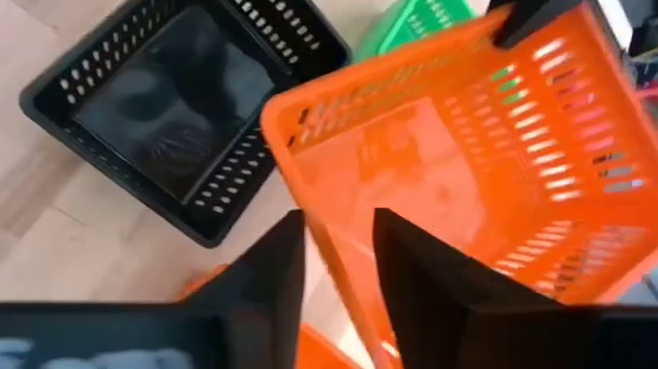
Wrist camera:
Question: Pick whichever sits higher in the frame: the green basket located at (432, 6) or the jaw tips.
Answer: the green basket located at (432, 6)

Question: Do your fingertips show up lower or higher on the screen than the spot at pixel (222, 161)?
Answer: lower

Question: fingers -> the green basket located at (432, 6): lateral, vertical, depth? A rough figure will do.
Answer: 0.10 m to the right; 0.06 m up; 0.25 m forward

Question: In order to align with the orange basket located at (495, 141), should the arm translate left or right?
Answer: right

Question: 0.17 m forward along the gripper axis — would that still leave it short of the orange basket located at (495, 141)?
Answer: nope

